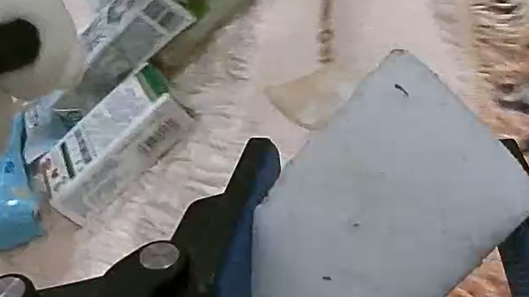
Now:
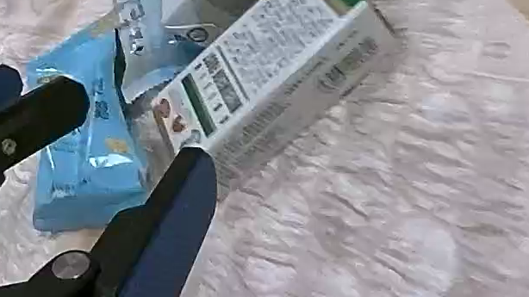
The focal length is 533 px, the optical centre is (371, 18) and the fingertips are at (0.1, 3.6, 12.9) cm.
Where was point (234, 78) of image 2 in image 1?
[89, 144]
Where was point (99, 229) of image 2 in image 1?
[7, 252]
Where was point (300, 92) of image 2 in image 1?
[127, 153]
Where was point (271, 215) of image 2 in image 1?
[109, 234]
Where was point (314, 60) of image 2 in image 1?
[134, 132]
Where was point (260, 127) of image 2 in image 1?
[103, 176]
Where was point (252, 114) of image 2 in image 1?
[97, 166]
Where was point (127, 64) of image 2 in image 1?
[28, 135]
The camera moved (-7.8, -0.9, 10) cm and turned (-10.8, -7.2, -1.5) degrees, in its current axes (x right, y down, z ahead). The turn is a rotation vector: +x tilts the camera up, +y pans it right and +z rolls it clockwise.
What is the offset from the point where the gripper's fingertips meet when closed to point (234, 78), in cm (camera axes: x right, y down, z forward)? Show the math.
Same point in image 1: (89, 144)
Lens distortion: too large to triangulate
Depth ≈ 21.0 cm
Right of the camera = (x - centre x) * depth / focal length = (234 - 371) * 21.0 / 533 = -5.4 cm
Down from the camera = (y - centre y) * depth / focal length = (78 - 18) * 21.0 / 533 = 2.4 cm
Offset = (right, down, depth) - fingertips = (-5.4, 2.4, 21.0) - (0.1, 3.6, 12.9) = (-5.5, -1.2, 8.1) cm
If I closed now, would that point be between the fingertips? no
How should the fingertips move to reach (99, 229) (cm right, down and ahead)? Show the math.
Same point in image 1: (7, 252)
Lens distortion: too large to triangulate
Depth ≈ 22.8 cm
Right of the camera ≈ -13.7 cm
Down from the camera ≈ 10.6 cm
Offset = (right, down, depth) - fingertips = (-13.7, 10.6, 22.8) - (0.1, 3.6, 12.9) = (-13.8, 7.0, 9.9) cm
If I closed now, would that point be between the fingertips? no
